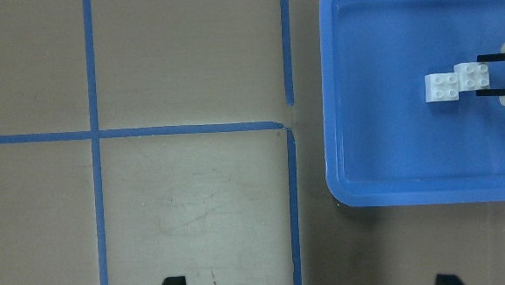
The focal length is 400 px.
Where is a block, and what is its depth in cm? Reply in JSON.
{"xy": [442, 86], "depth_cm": 46.8}
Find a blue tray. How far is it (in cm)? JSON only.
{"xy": [394, 28], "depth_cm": 48.8}
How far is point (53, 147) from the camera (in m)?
0.504
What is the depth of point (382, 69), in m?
0.490
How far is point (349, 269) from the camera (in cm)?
50.2
